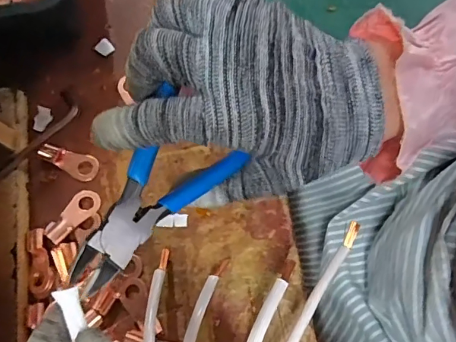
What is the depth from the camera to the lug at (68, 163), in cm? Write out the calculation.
Edge pixels: (36, 151), (98, 172)
Actual size across the line of sight ≈ 4.6 cm
Size in the image = √((98 − 36)² + (172 − 151)²) = 65 px
Focal length ≈ 460 px
Distance = focal length × actual size / size in the image = 460 × 4.6 / 65 = 32.6 cm
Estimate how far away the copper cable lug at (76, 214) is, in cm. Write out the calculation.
Edge pixels: (97, 193), (53, 243)
Actual size across the line of sight ≈ 4.6 cm
Size in the image = √((97 − 53)² + (243 − 193)²) = 67 px
Distance = focal length × actual size / size in the image = 460 × 4.6 / 67 = 31.6 cm
